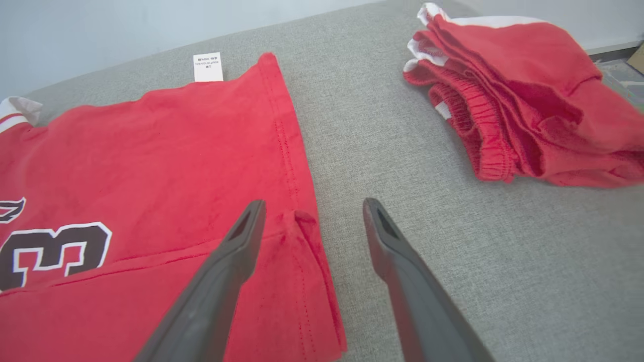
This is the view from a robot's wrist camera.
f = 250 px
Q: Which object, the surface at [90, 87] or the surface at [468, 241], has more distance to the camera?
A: surface at [90, 87]
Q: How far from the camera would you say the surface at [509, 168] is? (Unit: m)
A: 0.149
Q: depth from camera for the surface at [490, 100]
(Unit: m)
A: 0.157
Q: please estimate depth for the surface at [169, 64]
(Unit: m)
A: 0.291
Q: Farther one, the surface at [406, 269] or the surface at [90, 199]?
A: surface at [90, 199]
